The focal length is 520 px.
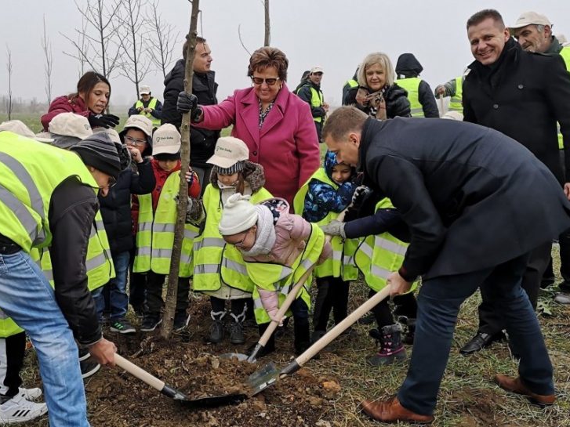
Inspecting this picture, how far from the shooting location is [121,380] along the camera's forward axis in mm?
3146

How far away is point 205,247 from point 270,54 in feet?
4.69

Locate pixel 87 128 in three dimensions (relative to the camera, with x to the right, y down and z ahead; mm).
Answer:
(-1171, -502, 3072)

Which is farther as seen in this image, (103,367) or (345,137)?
(103,367)

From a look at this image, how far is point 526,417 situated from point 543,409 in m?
0.14

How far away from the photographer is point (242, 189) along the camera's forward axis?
11.9ft

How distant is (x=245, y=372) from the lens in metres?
3.15

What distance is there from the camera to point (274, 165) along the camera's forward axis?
154 inches

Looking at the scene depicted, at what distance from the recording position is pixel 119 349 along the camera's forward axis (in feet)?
11.8

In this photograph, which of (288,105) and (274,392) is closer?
(274,392)

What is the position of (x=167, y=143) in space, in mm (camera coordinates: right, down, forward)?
(-842, -500, 3715)

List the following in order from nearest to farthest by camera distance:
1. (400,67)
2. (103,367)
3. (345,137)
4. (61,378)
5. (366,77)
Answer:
(61,378) < (345,137) < (103,367) < (366,77) < (400,67)

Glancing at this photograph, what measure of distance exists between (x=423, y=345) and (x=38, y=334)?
69.0 inches

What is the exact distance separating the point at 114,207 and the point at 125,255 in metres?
0.42

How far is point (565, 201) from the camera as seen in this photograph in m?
2.50

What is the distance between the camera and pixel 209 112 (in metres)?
3.84

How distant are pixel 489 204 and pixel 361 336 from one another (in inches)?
68.7

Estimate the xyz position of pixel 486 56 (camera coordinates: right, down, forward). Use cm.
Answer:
(133, -104, 344)

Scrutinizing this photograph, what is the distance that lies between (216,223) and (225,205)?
0.50 m

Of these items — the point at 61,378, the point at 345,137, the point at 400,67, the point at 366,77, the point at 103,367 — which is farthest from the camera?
the point at 400,67

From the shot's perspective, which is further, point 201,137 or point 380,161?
point 201,137

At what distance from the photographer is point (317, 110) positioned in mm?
9762

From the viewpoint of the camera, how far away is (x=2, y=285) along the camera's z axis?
6.47ft
